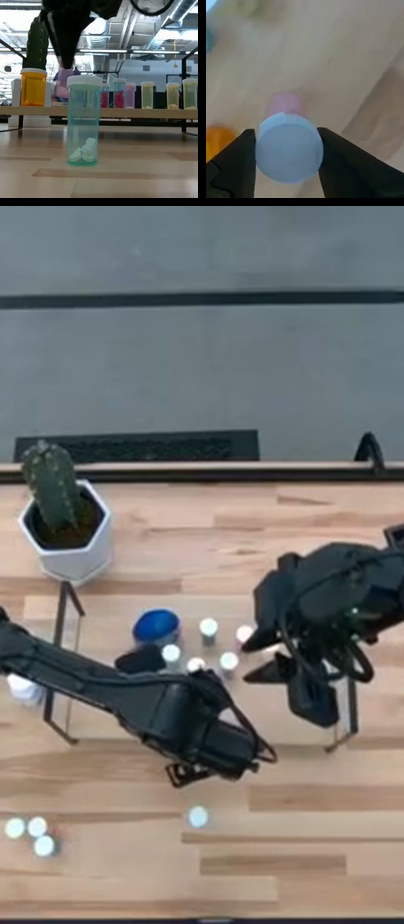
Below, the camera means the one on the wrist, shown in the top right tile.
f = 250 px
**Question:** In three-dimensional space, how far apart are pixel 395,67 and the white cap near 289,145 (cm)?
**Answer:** 13.6 cm.

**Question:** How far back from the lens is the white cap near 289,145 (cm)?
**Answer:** 9.4 cm.

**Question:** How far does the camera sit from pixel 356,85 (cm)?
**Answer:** 16.4 cm.

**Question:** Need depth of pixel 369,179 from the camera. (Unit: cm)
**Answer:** 6.7 cm.

